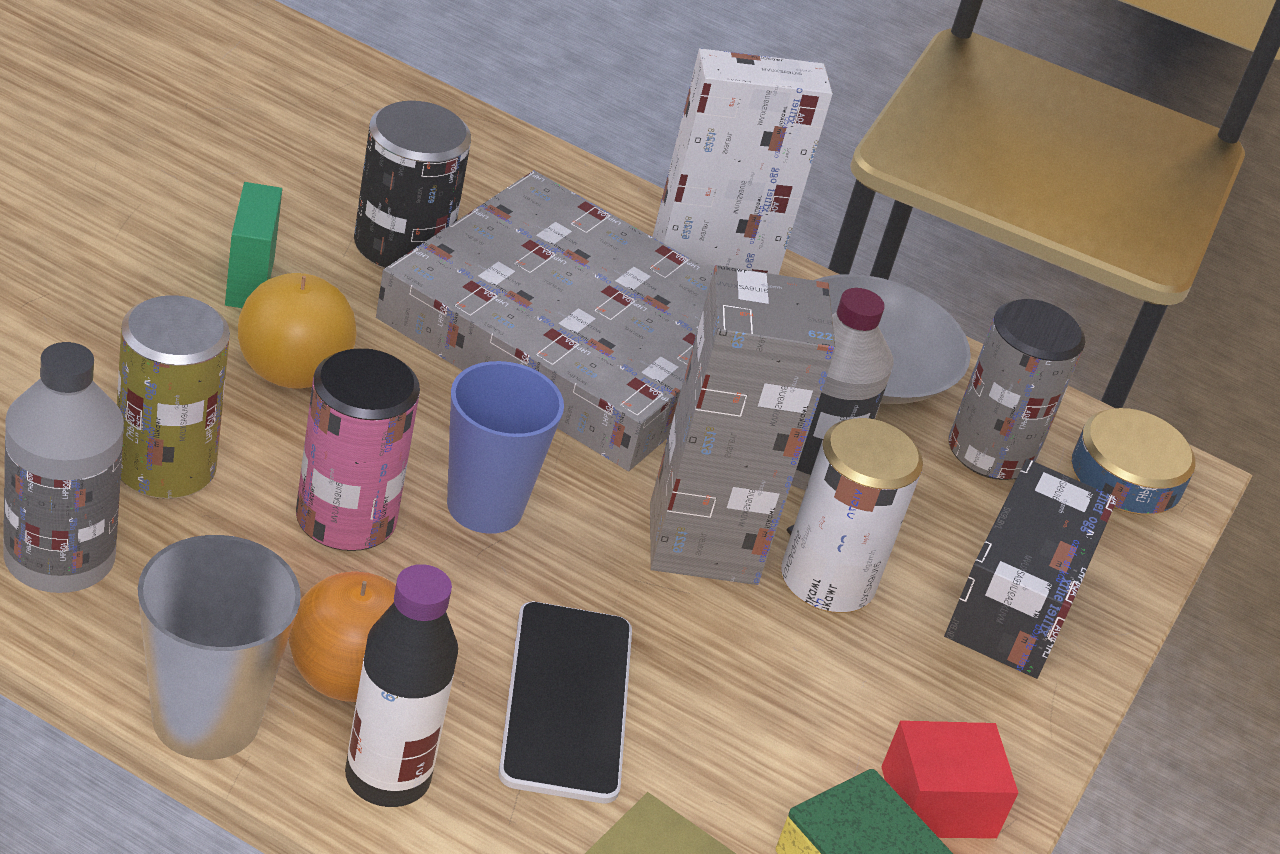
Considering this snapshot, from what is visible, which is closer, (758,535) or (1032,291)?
(758,535)

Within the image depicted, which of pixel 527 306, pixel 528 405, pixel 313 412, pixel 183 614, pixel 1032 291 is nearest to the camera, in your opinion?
pixel 183 614

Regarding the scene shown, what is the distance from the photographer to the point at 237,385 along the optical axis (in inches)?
60.80

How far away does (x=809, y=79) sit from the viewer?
63.91 inches

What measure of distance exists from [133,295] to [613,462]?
1.189 ft

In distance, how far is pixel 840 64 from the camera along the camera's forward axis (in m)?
3.817

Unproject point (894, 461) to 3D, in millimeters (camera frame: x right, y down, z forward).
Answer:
(162, 22, 1429)

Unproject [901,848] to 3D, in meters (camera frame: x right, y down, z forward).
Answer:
(0.151, 0.244, 1.299)

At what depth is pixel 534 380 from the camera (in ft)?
4.813

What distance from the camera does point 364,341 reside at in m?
1.606

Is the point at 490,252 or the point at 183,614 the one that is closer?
the point at 183,614

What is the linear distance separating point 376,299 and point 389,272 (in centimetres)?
5.2

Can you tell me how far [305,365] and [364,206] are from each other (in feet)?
0.606

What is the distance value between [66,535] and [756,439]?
1.395 feet

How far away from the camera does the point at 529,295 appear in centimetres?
160.8

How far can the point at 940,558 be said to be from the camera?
1.553 meters

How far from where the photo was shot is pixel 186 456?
4.674 feet
